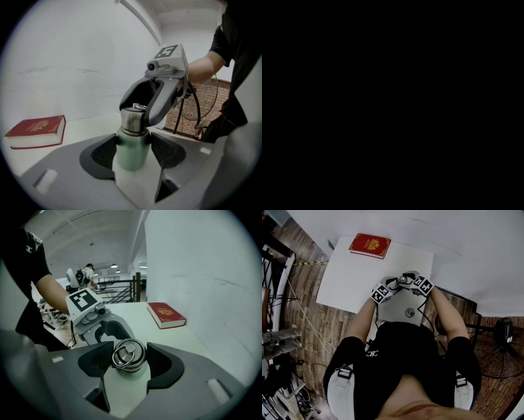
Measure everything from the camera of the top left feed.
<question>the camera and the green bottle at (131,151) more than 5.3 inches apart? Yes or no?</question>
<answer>No</answer>
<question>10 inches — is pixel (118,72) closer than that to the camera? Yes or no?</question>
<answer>No</answer>
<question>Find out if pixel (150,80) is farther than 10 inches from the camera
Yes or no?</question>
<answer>No</answer>
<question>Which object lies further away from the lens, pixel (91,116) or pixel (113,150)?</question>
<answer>pixel (91,116)</answer>
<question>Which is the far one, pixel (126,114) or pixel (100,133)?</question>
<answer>pixel (100,133)</answer>
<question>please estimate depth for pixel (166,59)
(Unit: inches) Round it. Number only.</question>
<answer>4</answer>
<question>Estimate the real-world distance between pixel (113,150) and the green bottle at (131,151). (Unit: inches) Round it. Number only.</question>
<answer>1</answer>
